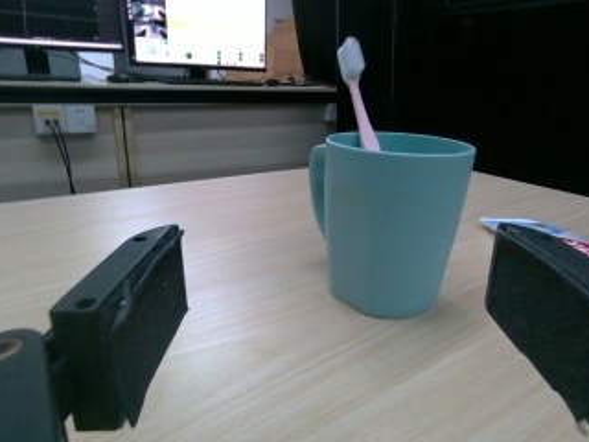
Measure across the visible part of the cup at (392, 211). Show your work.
Actual size ~ 12.4 cm
Edges: (392, 133), (392, 317)
Size in pixels = 317 - 133 = 184 px
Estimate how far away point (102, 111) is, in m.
1.301
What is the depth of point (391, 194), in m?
0.207
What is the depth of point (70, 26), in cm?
146.2
